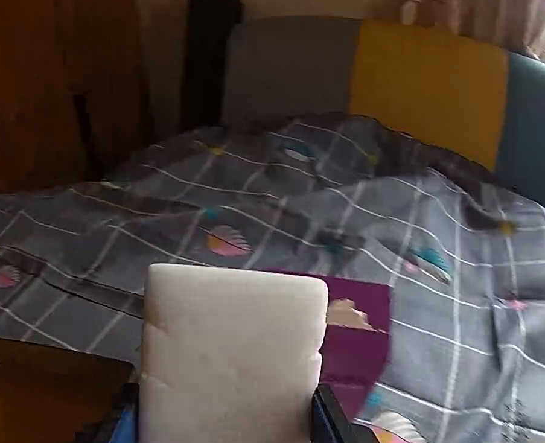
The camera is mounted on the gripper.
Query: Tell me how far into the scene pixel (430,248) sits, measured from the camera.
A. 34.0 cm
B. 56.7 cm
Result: B
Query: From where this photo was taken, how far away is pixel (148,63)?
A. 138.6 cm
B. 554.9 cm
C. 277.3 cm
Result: A
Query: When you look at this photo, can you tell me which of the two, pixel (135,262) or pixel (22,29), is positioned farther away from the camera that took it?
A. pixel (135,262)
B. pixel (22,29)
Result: B
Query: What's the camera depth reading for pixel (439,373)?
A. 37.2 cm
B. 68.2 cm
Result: A
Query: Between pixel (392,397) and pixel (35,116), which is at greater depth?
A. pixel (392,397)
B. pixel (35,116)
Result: B
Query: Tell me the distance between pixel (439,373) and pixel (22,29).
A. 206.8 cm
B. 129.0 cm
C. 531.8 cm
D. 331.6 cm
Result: B
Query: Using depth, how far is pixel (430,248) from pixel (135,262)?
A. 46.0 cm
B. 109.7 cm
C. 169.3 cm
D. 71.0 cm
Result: A
